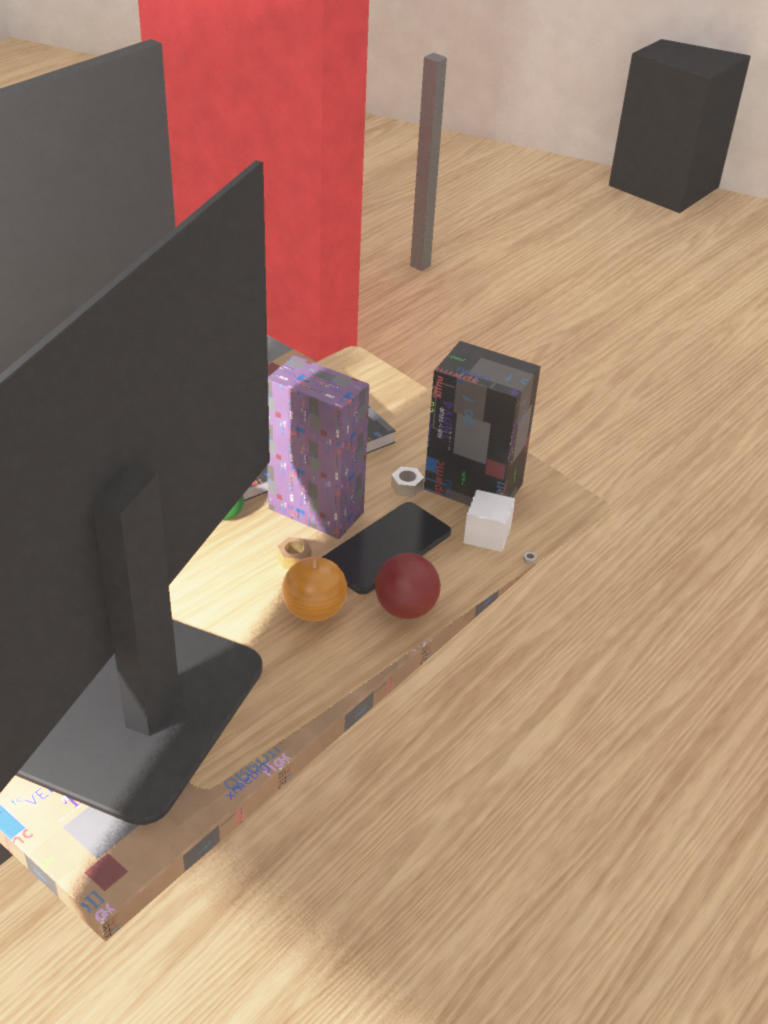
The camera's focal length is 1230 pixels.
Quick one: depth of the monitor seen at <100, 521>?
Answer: around 0.95 m
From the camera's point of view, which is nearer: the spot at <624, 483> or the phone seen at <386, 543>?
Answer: the phone seen at <386, 543>
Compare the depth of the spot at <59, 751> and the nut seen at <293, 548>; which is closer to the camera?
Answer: the spot at <59, 751>
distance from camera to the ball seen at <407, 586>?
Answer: around 1.21 m
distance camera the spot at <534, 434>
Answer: around 3.01 m
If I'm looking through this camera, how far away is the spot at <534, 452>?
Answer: around 2.96 m
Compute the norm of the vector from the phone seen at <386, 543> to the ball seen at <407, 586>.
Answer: around 0.13 m
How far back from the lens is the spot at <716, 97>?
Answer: around 3.72 m
